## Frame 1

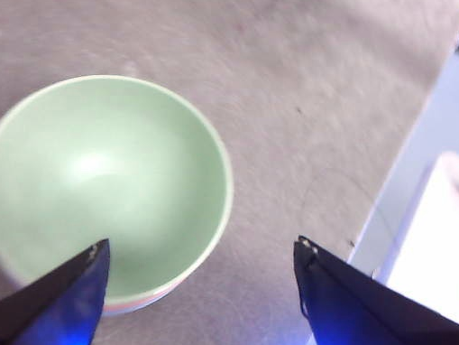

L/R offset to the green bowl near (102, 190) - left 3.3 inches
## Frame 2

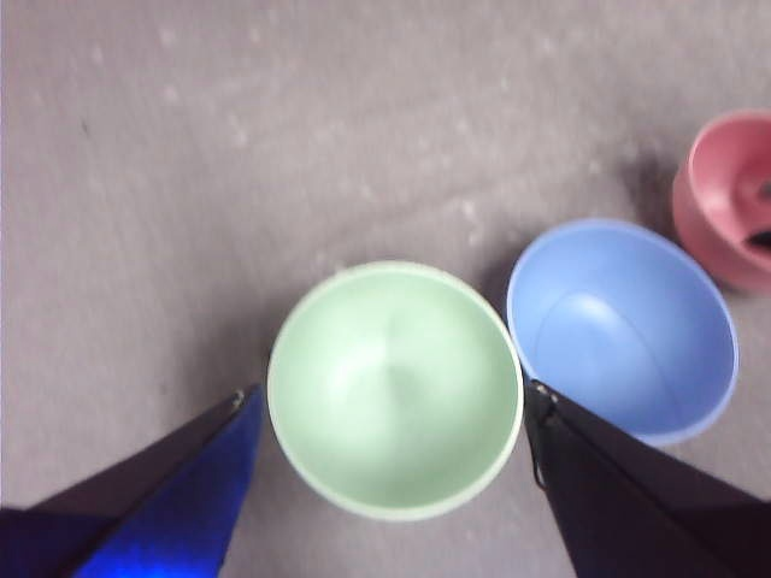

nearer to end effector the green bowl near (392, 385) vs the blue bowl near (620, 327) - the green bowl
